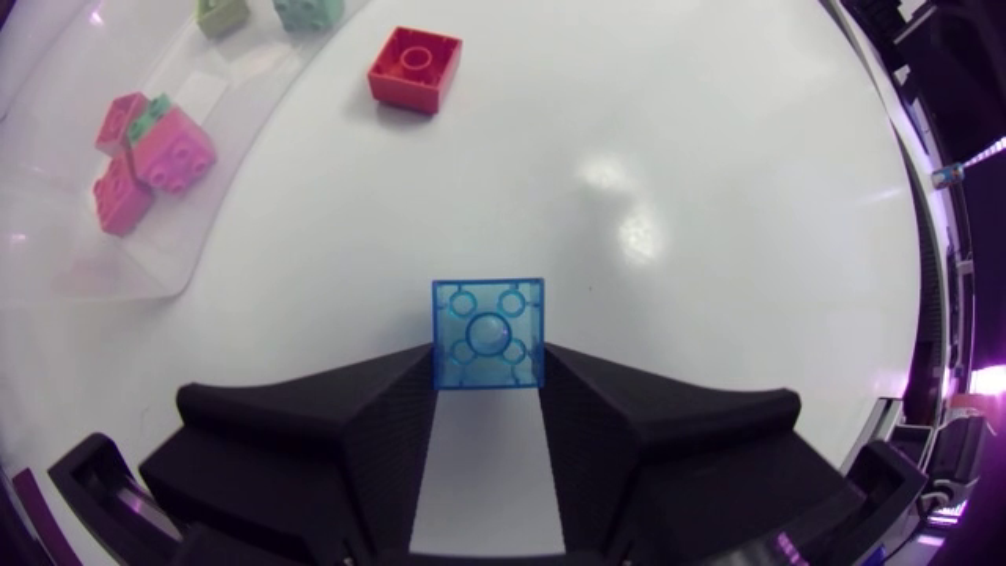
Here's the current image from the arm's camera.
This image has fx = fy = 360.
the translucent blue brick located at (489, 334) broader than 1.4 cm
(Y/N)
Y
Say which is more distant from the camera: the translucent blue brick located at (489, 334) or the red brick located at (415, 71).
the red brick
